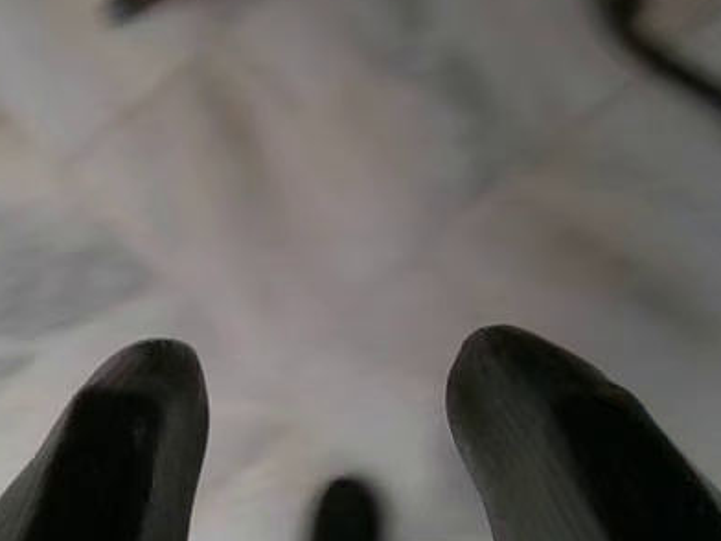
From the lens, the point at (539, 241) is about 80.0 centimetres away.
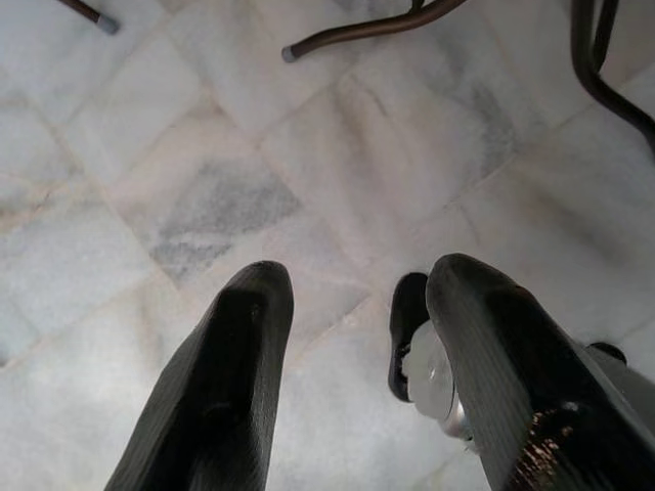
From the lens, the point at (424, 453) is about 63.5 centimetres away.
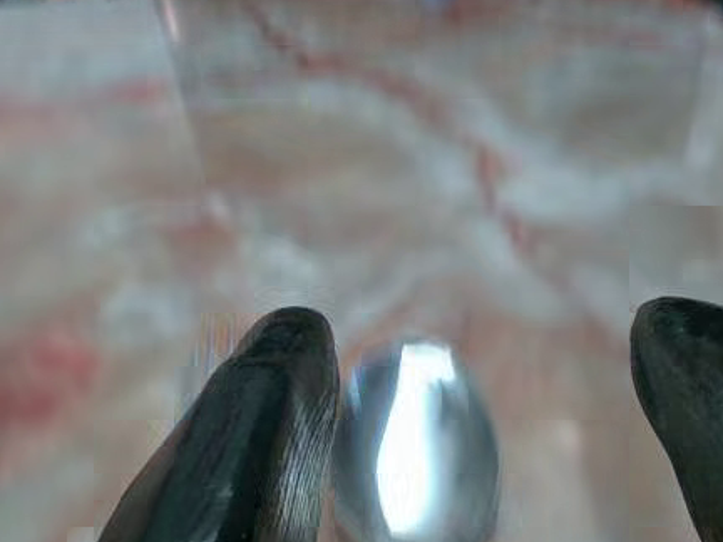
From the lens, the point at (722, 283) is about 21.2 centimetres away.
